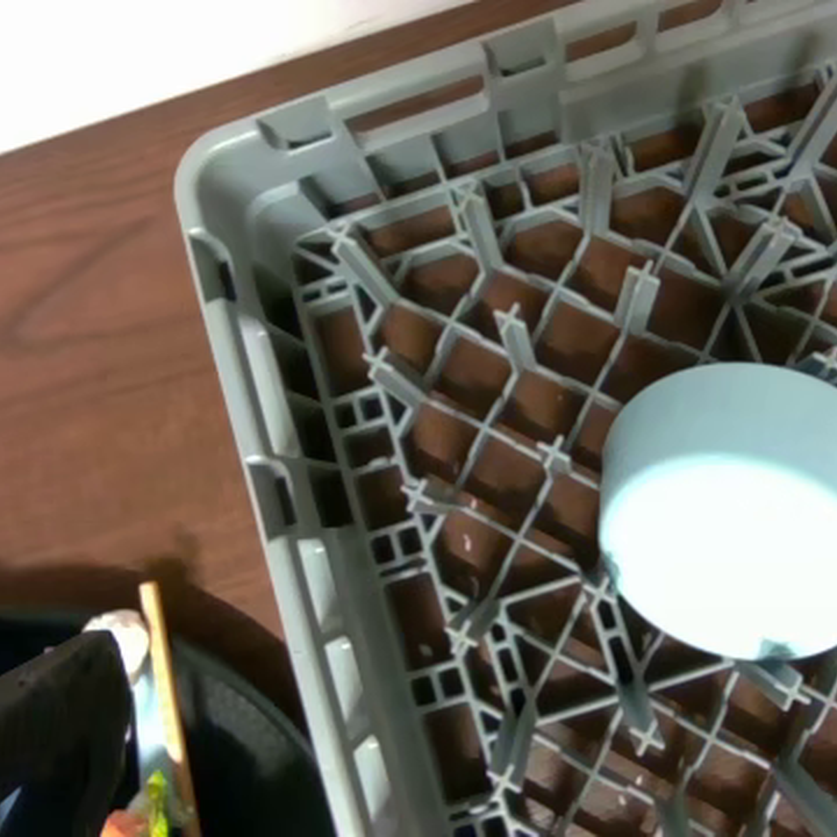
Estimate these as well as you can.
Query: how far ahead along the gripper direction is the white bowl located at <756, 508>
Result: 5.6 in.
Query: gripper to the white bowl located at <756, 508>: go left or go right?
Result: Going by the photo, right.
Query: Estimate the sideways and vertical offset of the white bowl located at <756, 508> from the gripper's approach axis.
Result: Move 3.2 in right and 2.4 in down.
